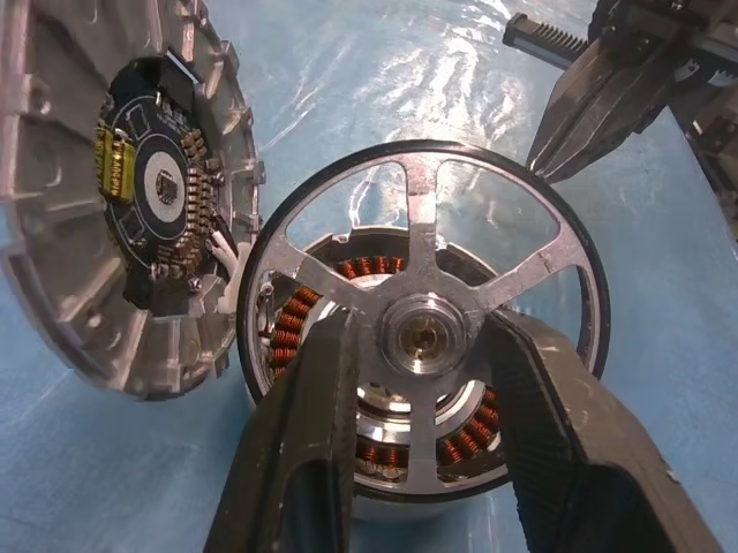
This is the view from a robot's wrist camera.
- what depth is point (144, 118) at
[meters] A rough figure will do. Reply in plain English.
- Looking through the camera, point (144, 118) is about 0.11 meters away.
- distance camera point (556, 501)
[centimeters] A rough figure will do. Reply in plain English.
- The distance from the camera to point (556, 501) is 6 centimeters.
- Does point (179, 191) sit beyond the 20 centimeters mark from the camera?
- No
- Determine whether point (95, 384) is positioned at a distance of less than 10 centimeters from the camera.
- Yes
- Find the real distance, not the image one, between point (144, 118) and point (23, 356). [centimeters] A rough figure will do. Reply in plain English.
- The Euclidean distance from point (144, 118) to point (23, 356) measures 10 centimeters.
